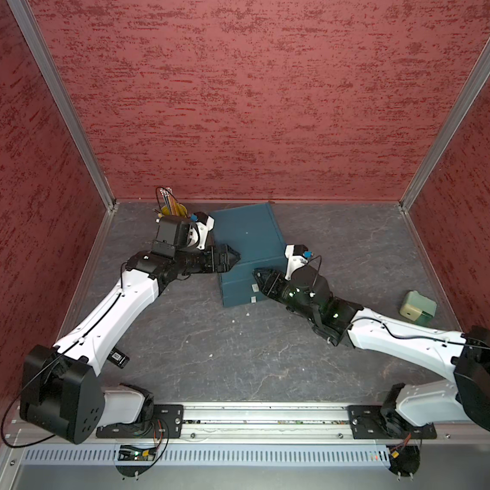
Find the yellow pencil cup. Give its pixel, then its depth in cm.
(178, 210), 106.7 cm
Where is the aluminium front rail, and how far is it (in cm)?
(221, 446), 72.4 cm
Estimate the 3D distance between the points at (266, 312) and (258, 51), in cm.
73.7
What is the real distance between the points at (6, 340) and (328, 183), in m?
1.099
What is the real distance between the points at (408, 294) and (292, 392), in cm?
45.7
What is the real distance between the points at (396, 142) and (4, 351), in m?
1.277
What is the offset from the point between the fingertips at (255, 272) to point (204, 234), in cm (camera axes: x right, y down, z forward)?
-12.5, -10.0, -6.9
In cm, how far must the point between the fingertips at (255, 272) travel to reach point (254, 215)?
17.9
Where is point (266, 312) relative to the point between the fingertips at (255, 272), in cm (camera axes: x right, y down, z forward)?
3.6, 13.8, 13.1
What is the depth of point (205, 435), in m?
0.744
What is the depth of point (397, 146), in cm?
107.5
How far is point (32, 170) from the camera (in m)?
0.819
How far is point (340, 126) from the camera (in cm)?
101.2
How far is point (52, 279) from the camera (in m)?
0.905
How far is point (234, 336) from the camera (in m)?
0.892
